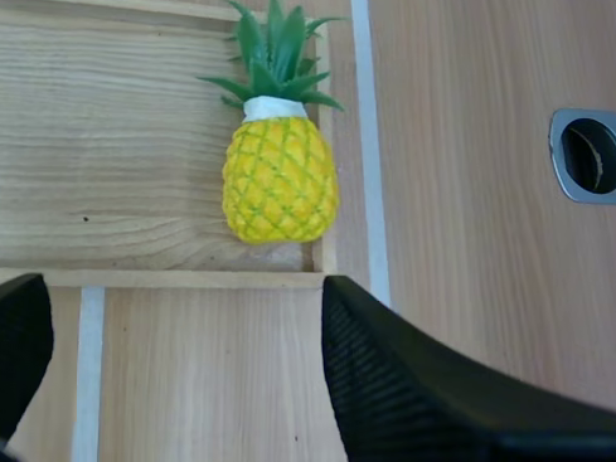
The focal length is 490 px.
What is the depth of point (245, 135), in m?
0.24
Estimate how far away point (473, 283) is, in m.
0.30
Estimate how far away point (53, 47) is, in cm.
27.6
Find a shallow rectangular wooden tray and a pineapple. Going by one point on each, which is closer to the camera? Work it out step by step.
Shallow rectangular wooden tray: at (27, 127), depth ~ 26.3 cm
Pineapple: at (281, 190), depth ~ 22.4 cm
Depths: 22.4 < 26.3
Answer: pineapple
